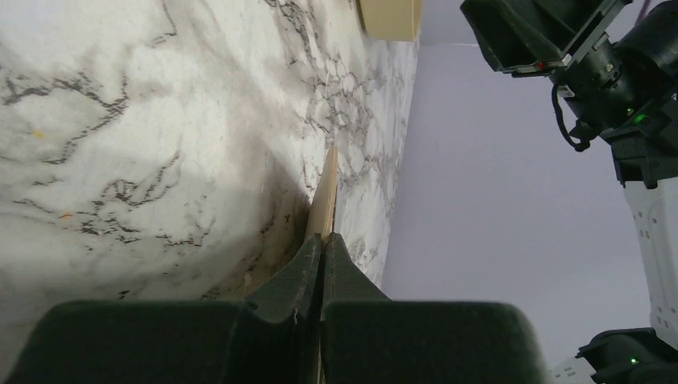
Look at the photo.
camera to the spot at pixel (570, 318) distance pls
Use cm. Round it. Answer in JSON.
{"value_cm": 68}
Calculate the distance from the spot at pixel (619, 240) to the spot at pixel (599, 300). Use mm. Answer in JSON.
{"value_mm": 128}
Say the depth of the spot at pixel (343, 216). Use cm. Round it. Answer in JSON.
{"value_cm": 33}
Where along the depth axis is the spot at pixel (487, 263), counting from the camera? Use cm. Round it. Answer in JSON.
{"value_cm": 74}
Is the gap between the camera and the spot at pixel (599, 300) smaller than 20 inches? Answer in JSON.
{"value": false}
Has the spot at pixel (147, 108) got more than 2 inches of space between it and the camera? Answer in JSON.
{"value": true}
